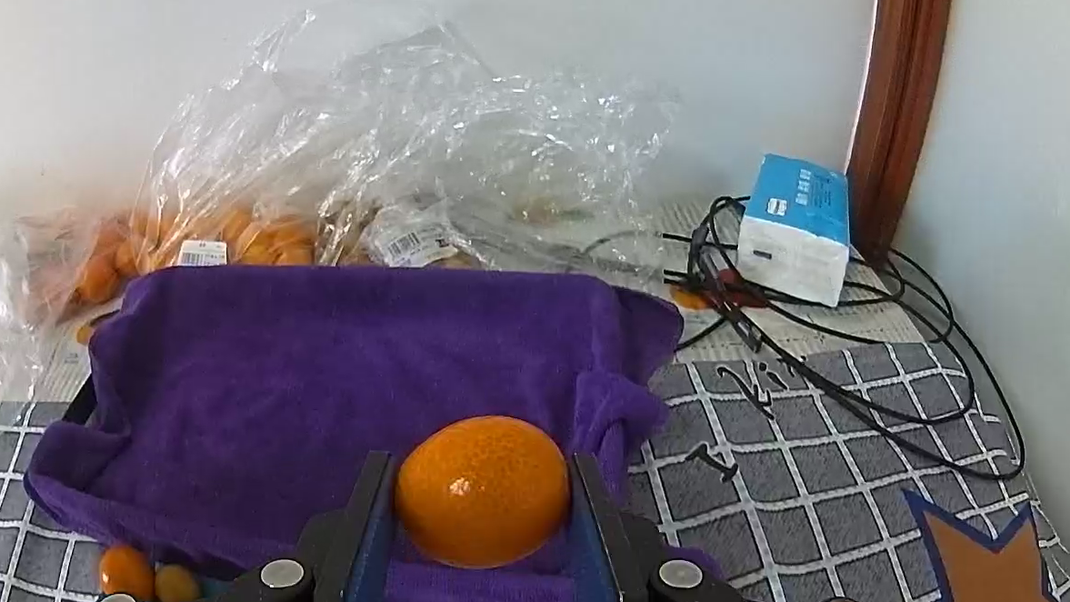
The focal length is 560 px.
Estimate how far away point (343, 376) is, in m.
0.34
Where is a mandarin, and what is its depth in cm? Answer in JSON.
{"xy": [482, 492], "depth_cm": 10.1}
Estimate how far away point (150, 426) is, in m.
0.31
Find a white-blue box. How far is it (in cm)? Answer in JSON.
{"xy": [795, 221], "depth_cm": 36.0}
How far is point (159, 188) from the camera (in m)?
0.42
